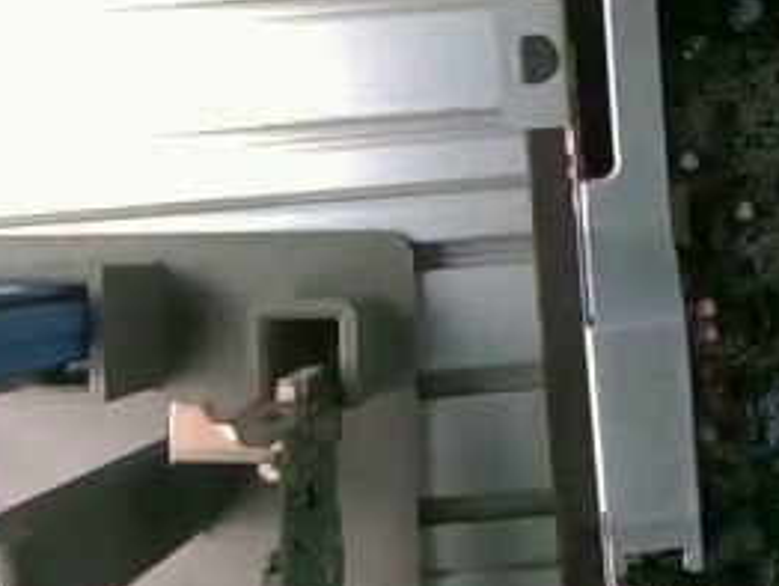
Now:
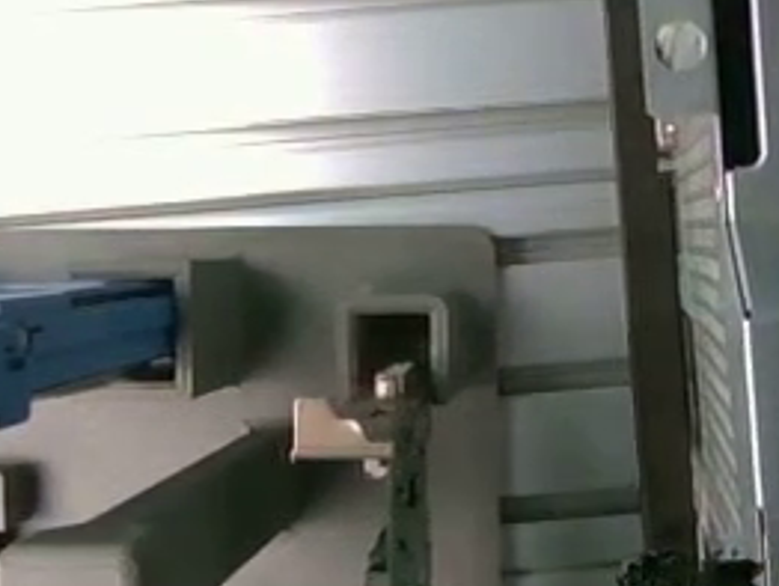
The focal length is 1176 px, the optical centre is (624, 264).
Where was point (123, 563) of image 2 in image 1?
[0, 566]
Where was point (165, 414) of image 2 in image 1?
[79, 418]
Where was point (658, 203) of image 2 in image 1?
[565, 210]
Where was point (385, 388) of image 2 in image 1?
[287, 392]
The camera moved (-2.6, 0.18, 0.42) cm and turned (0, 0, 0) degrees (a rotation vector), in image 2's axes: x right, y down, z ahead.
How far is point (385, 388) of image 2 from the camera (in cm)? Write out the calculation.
In image 1: (287, 392)
Lens distortion: small
Corrected for the turn = (287, 392) rotated by (0, 0, 0) degrees = (287, 392)
Parallax in x = 287 - 385 = -98 px
Pixels from centre = 287 - 624 = -337 px
Depth = (focal length × move right - pixels from centre × move ahead) / parallax = (1176 × (-2.6) - (-337) × 0.42) / (-98) = (-3057.6 - (-141.54)) / (-98) = -2916.06 / (-98) = 29.8 cm
